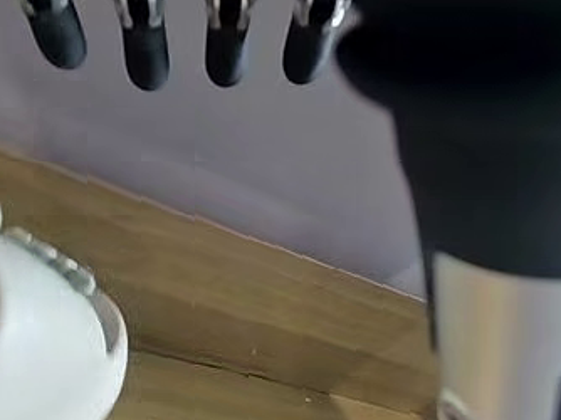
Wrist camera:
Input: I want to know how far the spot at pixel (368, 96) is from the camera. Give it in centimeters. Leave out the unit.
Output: 7.3
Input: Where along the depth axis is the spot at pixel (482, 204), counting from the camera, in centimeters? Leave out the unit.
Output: 7.6
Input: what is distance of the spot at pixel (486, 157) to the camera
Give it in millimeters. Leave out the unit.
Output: 71
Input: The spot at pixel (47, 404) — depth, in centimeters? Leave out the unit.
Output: 14.9
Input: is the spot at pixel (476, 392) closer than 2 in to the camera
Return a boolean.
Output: false
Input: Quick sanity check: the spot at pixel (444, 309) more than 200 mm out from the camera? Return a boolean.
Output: false
